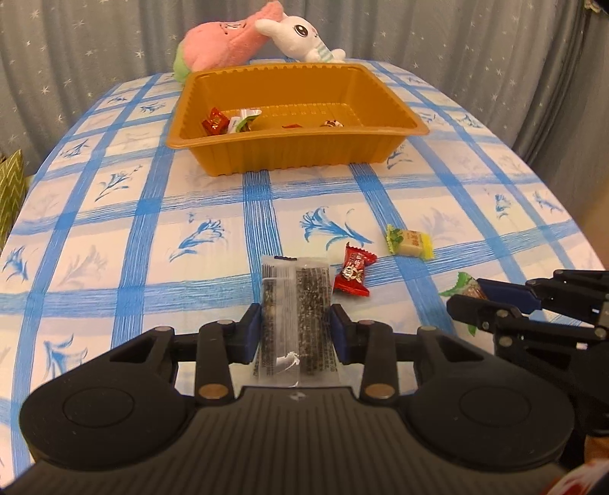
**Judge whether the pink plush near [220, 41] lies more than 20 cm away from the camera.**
Yes

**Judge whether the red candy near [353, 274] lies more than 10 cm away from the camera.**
Yes

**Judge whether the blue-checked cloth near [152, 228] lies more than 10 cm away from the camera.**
Yes

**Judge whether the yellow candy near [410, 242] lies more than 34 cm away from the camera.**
No

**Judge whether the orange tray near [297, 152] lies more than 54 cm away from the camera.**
No

